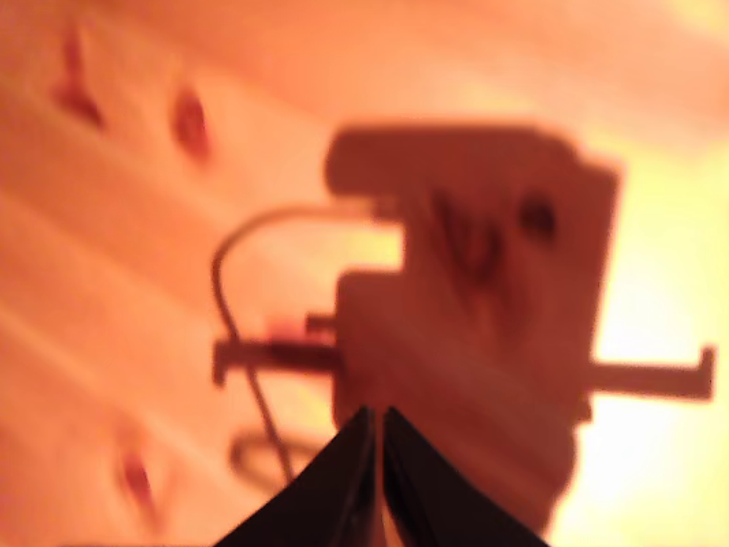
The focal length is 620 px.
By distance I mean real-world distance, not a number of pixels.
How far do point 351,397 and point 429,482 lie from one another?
0.506 ft

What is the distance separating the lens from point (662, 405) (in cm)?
21.9

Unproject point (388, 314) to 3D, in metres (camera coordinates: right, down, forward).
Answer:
(0.009, 0.016, 0.245)

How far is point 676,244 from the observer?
0.724 feet

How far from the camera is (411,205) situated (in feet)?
0.803

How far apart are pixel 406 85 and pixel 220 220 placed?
95mm

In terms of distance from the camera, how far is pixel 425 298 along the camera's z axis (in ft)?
0.795

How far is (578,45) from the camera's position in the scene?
0.232 metres

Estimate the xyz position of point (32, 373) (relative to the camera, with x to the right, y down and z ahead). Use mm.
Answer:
(-152, 46, 284)

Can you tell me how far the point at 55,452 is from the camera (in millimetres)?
280

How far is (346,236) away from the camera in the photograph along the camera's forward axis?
0.251 metres

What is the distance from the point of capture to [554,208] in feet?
0.759

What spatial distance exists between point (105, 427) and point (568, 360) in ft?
0.649

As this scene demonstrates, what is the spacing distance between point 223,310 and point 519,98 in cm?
14.6

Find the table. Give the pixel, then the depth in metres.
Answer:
[45, 240], 0.286 metres
